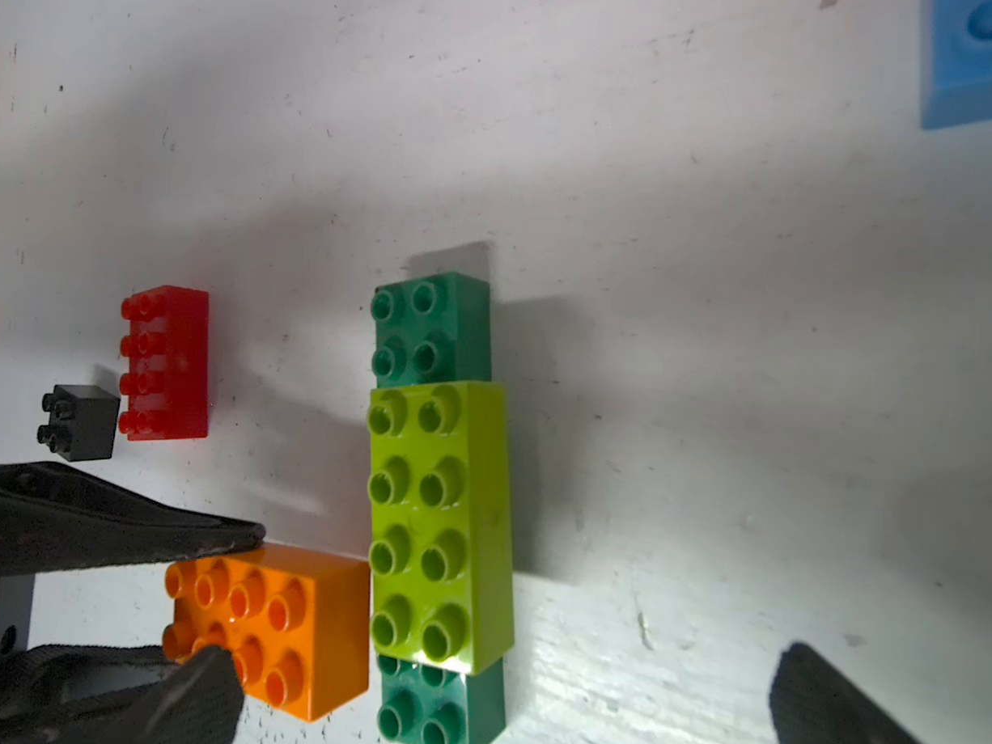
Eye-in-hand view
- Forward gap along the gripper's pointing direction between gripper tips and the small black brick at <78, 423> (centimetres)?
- 17.2 centimetres.
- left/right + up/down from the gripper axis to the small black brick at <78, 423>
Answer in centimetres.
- Left 22.0 centimetres, down 6.2 centimetres.
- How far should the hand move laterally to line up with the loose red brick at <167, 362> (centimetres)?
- Left 14.8 centimetres.
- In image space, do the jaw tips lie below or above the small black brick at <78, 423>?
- Below.
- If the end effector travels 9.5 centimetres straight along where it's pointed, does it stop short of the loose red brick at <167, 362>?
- Yes.
